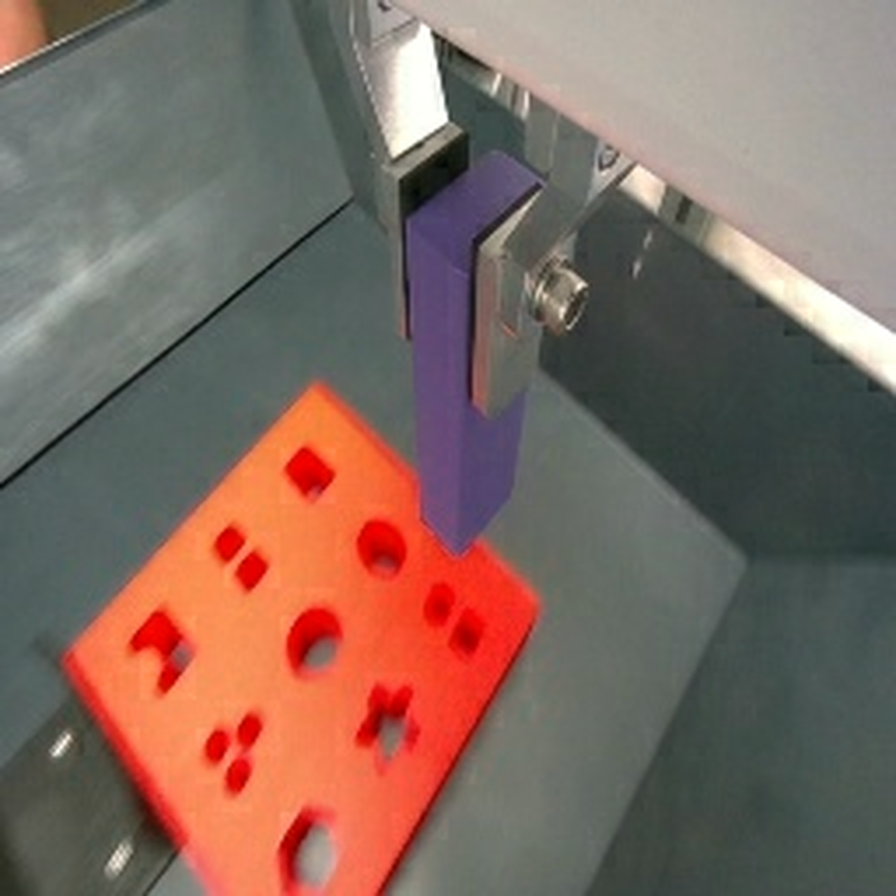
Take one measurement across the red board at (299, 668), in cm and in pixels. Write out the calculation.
Physical span ≈ 23.0 cm
Edge pixels: (165, 543), (433, 793)
Apparent span = √((433 - 165)² + (793 - 543)²) = 367 px
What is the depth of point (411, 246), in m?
0.136
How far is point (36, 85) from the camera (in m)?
0.462
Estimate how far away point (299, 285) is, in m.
0.572
